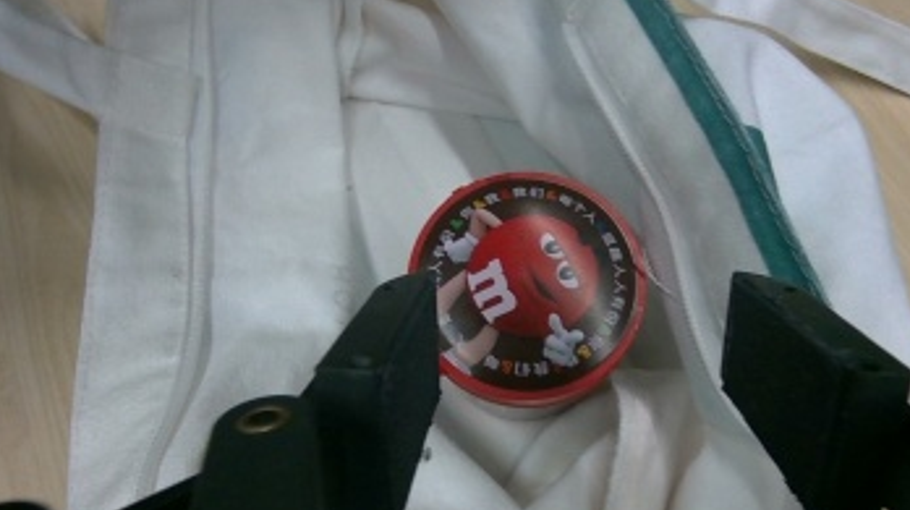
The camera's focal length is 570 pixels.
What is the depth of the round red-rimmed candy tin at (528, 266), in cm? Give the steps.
Physical size ≈ 6.5 cm
Edge pixels: (500, 176), (571, 401)
Size in the image = √((571 − 500)² + (401 − 176)²) = 236 px
Depth = focal length × physical size ÷ size in the image = 570 × 6.5 ÷ 236 = 15.7 cm
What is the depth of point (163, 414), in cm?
17.5
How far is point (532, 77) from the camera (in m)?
0.20
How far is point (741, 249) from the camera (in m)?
0.14
